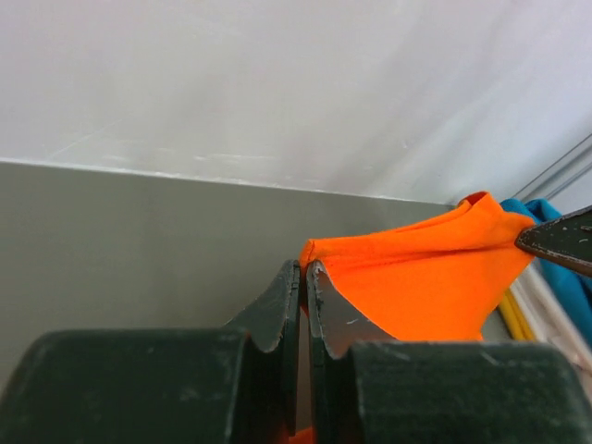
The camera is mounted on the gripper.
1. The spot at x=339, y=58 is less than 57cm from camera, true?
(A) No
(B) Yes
B
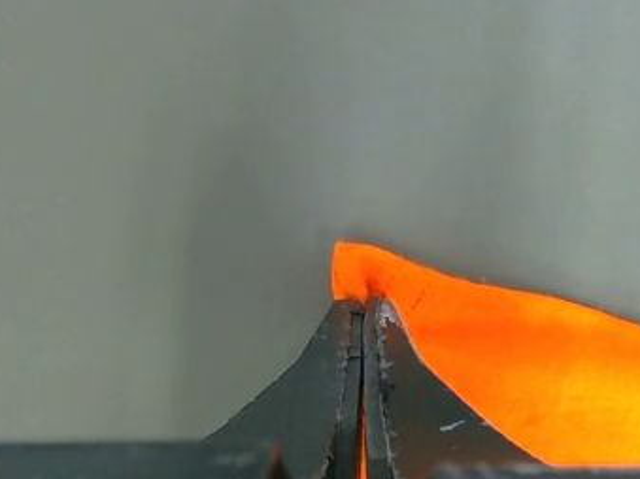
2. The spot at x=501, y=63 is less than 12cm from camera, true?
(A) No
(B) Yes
A
